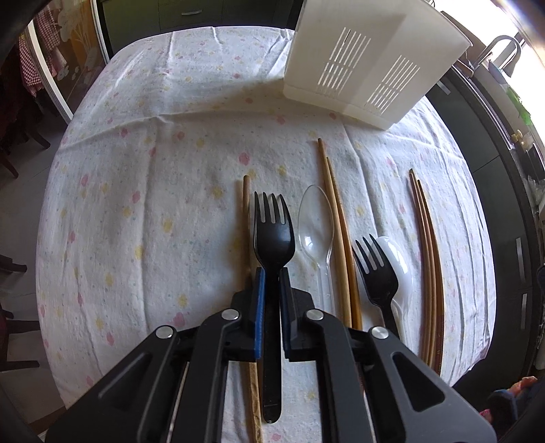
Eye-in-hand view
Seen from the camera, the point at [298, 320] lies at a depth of 8 centimeters.
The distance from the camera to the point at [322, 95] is 17 centimeters.
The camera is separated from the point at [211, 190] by 14 centimeters.
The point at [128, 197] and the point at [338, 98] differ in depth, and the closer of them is the point at [128, 197].
